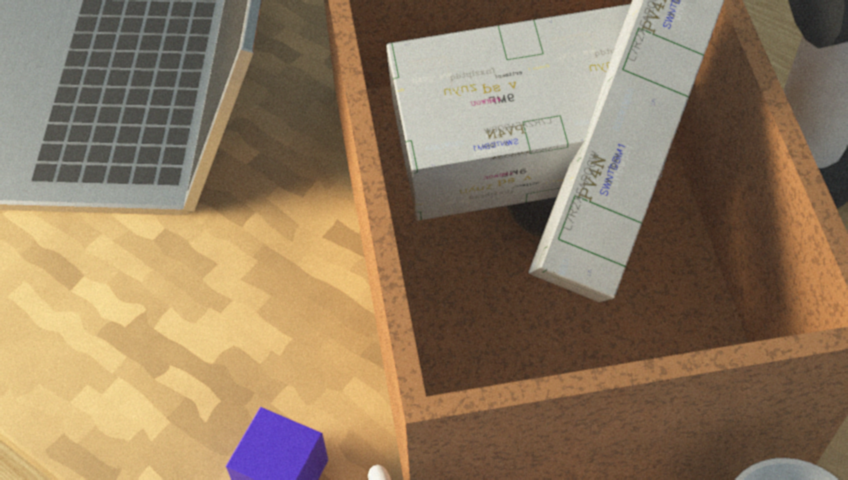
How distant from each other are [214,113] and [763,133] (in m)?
0.355

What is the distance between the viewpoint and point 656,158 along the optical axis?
0.689 m

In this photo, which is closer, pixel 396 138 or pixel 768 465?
pixel 768 465

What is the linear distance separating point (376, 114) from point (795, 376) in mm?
412

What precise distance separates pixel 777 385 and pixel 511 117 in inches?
8.51

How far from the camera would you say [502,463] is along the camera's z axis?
667mm

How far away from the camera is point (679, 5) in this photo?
0.701m

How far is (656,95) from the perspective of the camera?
69.3 centimetres

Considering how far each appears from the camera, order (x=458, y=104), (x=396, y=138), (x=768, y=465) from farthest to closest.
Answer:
(x=396, y=138), (x=458, y=104), (x=768, y=465)

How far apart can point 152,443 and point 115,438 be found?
25mm

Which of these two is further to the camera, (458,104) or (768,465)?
(458,104)

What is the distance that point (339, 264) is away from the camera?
0.856 m

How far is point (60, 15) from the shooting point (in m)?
0.982

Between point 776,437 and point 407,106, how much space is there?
29.6 centimetres

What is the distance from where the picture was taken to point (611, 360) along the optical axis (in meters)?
0.806

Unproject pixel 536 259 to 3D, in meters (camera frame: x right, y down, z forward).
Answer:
(0.066, 0.011, 0.701)

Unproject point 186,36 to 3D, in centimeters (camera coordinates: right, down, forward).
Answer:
(-19.3, -16.5, 96.6)

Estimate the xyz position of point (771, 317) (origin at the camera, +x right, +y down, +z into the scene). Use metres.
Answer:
(0.222, 0.050, 0.760)

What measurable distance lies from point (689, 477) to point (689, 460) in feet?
0.095

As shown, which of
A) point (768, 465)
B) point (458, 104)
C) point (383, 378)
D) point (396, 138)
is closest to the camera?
point (768, 465)

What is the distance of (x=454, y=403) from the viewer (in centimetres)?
60.7

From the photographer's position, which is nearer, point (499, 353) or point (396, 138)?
point (499, 353)

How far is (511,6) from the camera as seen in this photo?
0.894 meters
